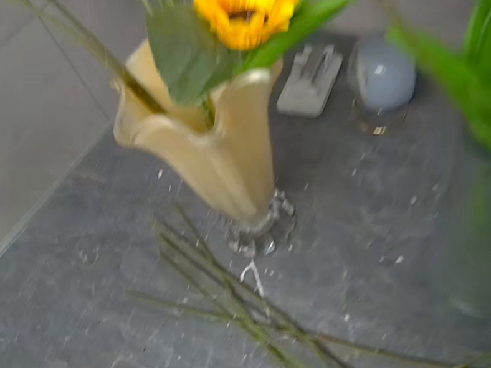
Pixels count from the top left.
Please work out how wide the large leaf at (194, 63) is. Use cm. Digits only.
5.8
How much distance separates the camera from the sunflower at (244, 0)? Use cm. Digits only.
28.4
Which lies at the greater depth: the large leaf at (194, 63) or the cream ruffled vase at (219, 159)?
cream ruffled vase
